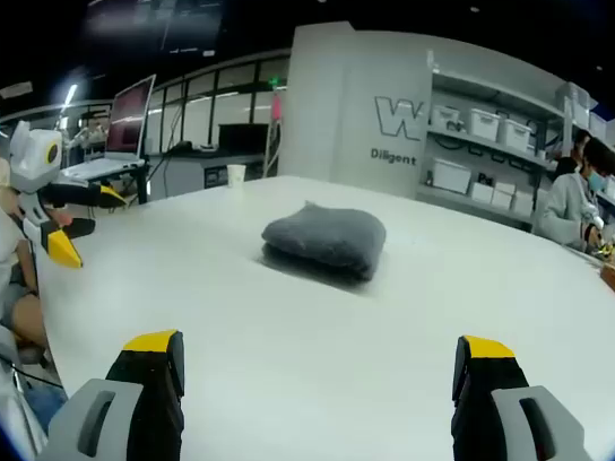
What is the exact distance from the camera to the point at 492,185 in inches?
73.53

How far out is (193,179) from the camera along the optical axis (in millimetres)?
2161

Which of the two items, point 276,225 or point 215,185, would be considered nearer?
point 276,225

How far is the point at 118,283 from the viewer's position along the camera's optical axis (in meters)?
0.254

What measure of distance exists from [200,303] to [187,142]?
9.354ft

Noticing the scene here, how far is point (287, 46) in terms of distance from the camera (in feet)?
9.056

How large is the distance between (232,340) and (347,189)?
0.961 m

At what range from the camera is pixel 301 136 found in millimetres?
2691

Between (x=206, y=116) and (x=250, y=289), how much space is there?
483.3cm

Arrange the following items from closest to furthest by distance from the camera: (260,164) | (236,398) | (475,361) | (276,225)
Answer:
(475,361) → (236,398) → (276,225) → (260,164)

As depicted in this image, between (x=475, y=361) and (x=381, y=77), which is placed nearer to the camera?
(x=475, y=361)

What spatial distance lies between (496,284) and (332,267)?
0.333 m

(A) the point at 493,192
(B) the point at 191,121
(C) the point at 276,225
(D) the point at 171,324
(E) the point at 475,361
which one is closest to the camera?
(E) the point at 475,361

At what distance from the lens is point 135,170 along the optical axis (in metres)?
0.502

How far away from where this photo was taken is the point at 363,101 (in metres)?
2.420

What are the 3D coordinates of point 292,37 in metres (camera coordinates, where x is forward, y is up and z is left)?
(2.665, 2.840, 0.246)

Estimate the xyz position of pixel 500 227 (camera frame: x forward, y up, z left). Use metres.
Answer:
(0.781, 0.010, -0.828)

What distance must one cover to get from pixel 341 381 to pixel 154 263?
315mm

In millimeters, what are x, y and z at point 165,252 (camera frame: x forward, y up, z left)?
(358, -38, 245)

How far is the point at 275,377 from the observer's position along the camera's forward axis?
17.9 cm

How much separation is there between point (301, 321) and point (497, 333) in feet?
0.888

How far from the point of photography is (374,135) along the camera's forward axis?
251.1 cm

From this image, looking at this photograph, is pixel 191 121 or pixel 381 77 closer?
pixel 381 77
